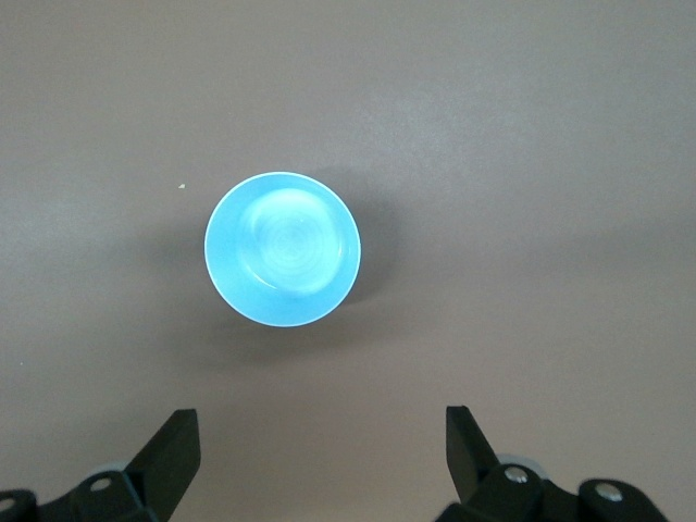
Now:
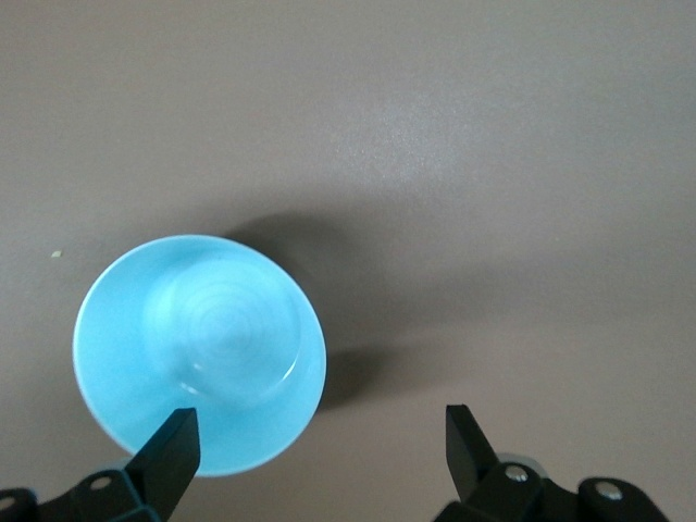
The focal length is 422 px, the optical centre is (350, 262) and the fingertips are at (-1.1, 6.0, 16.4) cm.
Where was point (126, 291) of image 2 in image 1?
[234, 208]
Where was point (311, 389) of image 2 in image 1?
[340, 290]
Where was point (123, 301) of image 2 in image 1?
[231, 215]
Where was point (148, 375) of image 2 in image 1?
[238, 267]
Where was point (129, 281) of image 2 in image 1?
[237, 203]
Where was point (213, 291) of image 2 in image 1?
[286, 216]
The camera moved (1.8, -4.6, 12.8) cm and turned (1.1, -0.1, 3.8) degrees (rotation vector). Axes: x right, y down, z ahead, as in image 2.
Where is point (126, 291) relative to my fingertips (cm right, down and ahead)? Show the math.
Match in image 1: (234, 208)
Lens distortion: small
Corrected for the turn = (234, 208) rotated by (-1.1, 0.1, -3.8) degrees = (232, 224)
Parallax in x = 232 - 126 = 106 px
Pixels from centre = 232 - 350 = -118 px
Depth = (focal length * move right - pixels from centre * move ahead) / parallax = (422 * 1.8 - (-118) * 12.8) / 106 = (759.6 - (-1510.4)) / 106 = 2270 / 106 = 21.4 cm
Right of the camera = (x - centre x) * depth / focal length = (126 - 350) * 21.4 / 422 = -11.4 cm
Down from the camera = (y - centre y) * depth / focal length = (291 - 262) * 21.4 / 422 = 1.5 cm
From the fingertips = (right, down, depth) - fingertips = (-11.4, 1.5, 21.4) - (-1.1, 6.0, 16.4) = (-10.3, -4.5, 5.0) cm
Between the fingers? no
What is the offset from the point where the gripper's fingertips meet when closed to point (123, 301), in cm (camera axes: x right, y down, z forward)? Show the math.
Match in image 1: (231, 215)
Lens distortion: small
Corrected for the turn = (231, 215) rotated by (-1.1, 0.1, -3.8) degrees = (229, 231)
Parallax in x = 229 - 123 = 106 px
Pixels from centre = 229 - 350 = -121 px
Depth = (focal length * move right - pixels from centre * move ahead) / parallax = (422 * 1.8 - (-121) * 12.8) / 106 = (759.6 - (-1548.8)) / 106 = 2308.4 / 106 = 21.8 cm
Right of the camera = (x - centre x) * depth / focal length = (123 - 350) * 21.8 / 422 = -11.7 cm
Down from the camera = (y - centre y) * depth / focal length = (301 - 262) * 21.8 / 422 = 2.0 cm
From the fingertips = (right, down, depth) - fingertips = (-11.7, 2.0, 21.8) - (-1.1, 6.0, 16.4) = (-10.6, -4.0, 5.4) cm
Between the fingers? no
